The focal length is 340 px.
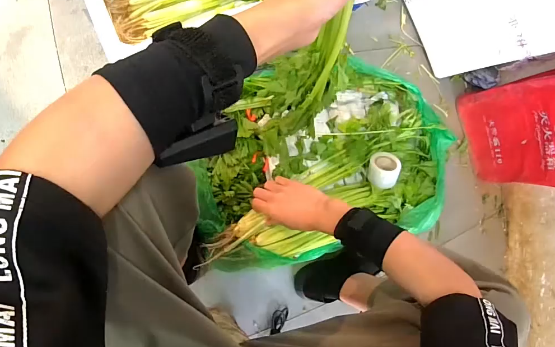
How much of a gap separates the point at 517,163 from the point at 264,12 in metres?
0.957

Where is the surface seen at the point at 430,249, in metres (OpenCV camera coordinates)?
(0.192, 0.089, 0.391)

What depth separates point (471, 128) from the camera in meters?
0.982

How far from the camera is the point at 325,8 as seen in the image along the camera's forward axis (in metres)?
0.235

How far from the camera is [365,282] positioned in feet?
2.094

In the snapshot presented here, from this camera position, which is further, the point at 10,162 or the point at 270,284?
the point at 270,284

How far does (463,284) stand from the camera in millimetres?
339

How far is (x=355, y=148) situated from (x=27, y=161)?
63.4 centimetres

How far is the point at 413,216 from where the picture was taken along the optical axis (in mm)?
694

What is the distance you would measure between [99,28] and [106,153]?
0.478 m

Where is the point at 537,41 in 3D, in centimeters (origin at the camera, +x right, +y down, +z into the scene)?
(65.1, -35.9, 62.8)

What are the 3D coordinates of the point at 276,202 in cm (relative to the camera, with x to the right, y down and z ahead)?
(-0.2, 4.9, 57.2)

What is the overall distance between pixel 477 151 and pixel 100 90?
1112 mm

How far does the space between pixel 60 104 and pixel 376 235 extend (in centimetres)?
39.7

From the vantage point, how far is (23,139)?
0.474 ft

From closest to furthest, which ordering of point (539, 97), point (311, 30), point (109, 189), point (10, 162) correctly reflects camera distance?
point (10, 162)
point (109, 189)
point (311, 30)
point (539, 97)

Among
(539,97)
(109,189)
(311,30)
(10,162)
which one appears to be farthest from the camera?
(539,97)

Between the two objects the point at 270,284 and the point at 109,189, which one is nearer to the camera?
the point at 109,189

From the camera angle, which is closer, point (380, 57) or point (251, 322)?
point (251, 322)

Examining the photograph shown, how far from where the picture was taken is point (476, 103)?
0.937 meters

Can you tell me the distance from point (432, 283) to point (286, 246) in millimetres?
330

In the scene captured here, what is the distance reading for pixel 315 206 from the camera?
53.2cm

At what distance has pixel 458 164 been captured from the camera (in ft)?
3.308
